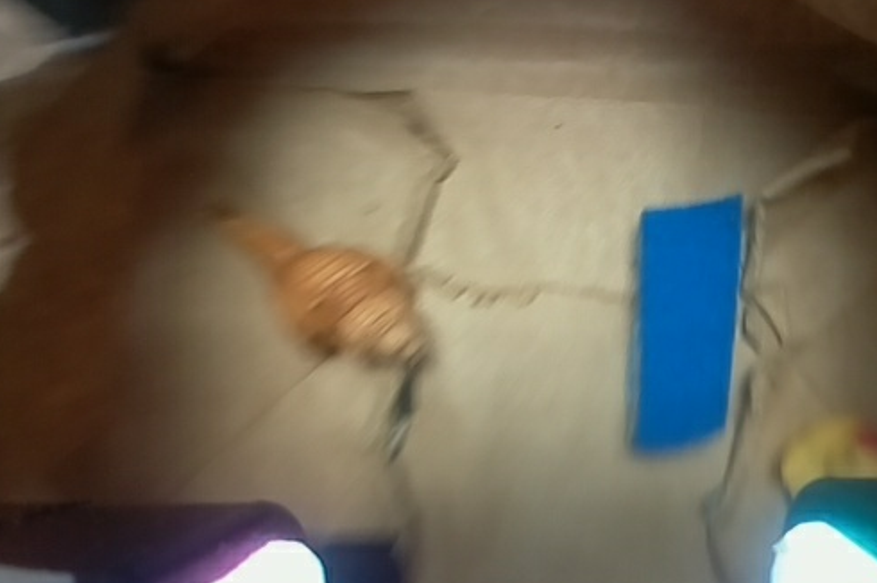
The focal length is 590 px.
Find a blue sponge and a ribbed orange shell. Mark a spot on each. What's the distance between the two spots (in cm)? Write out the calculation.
Blue sponge: pixel (689, 326), depth ~ 16.9 cm
Ribbed orange shell: pixel (348, 303), depth ~ 16.1 cm
Offset across the image ~ 9.6 cm
Depth offset = 16.9 - 16.1 = 0.8 cm
Total distance = sqrt(offset across the image**2 + depth offset**2) = sqrt(9.6**2 + 0.8**2) = 9.6 cm
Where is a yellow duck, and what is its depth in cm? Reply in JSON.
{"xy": [838, 455], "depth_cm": 16.2}
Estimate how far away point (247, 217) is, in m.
0.182
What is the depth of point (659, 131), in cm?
18.2
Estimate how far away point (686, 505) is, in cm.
17.4
